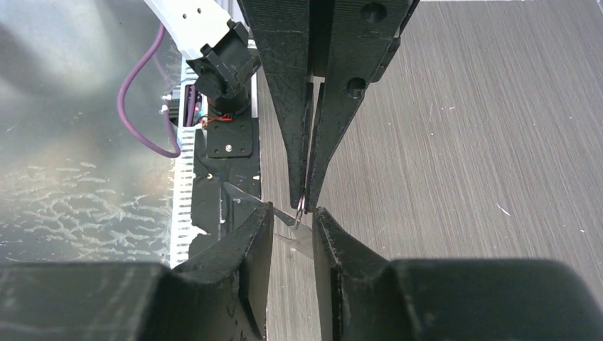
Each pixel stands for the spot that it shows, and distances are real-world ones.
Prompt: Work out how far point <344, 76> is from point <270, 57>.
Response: around 2.9 centimeters

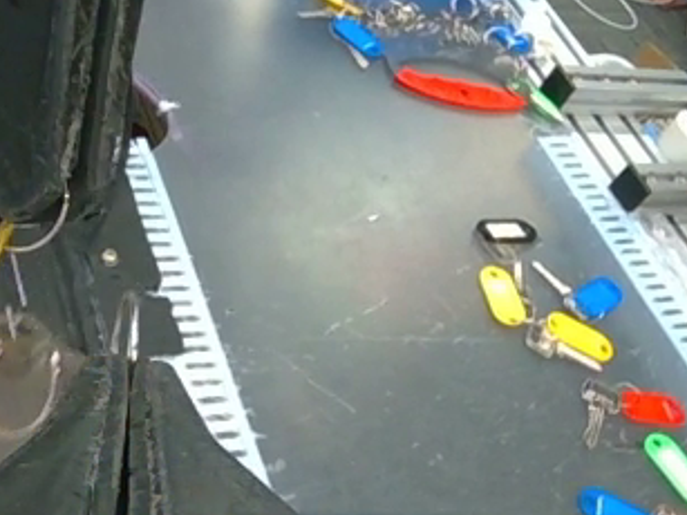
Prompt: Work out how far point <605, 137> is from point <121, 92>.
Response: around 75.4 centimeters

